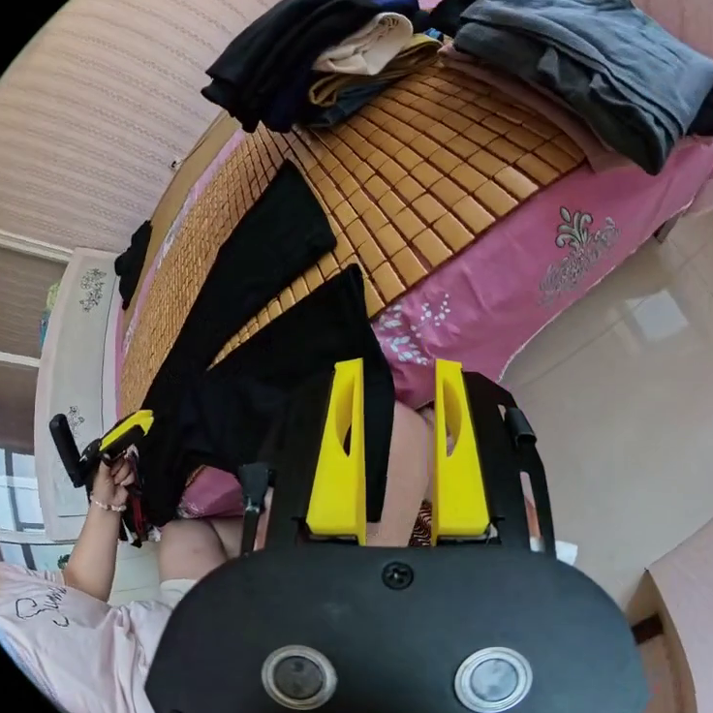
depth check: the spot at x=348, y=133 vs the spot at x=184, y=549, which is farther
the spot at x=184, y=549
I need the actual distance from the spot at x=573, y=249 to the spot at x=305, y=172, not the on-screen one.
40.5 cm
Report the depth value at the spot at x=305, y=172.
39.3 cm
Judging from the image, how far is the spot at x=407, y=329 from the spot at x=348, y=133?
34.7 cm
